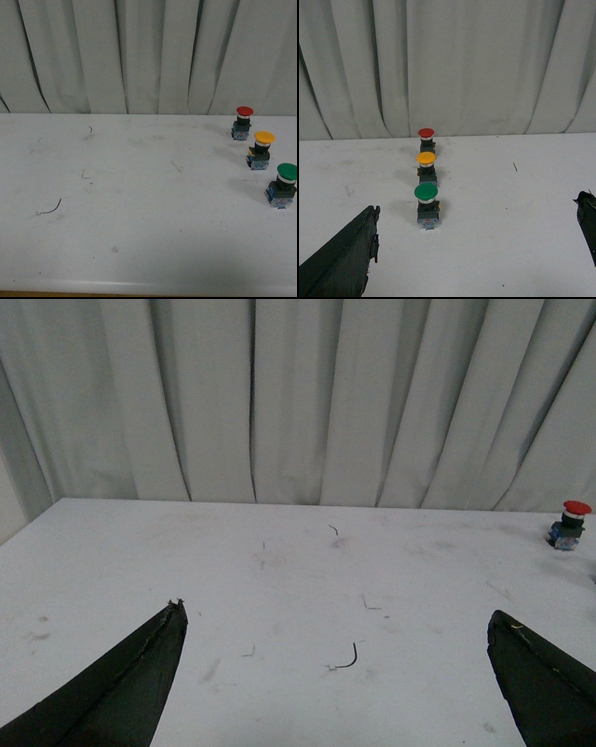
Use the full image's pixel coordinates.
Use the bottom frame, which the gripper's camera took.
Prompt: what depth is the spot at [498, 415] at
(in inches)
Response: Roughly 22.5 inches from the viewpoint.

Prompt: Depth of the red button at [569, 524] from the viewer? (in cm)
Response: About 58.7 centimetres.

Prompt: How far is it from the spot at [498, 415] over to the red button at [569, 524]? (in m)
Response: approx 0.210 metres

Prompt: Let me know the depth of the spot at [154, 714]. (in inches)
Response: Roughly 3.4 inches from the viewpoint.

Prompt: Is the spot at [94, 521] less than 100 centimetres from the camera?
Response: Yes.

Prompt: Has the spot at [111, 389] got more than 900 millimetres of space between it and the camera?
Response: No.

